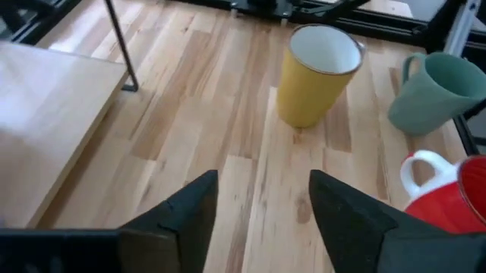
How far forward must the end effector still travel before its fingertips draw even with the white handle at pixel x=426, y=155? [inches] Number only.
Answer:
5.7
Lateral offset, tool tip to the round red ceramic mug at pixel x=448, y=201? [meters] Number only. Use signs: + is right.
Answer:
0.184
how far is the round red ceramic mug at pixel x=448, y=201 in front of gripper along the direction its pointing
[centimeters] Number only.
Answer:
10.2
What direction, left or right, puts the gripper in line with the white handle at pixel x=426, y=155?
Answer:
right
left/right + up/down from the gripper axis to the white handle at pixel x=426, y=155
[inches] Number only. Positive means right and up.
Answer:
7.3, -2.0
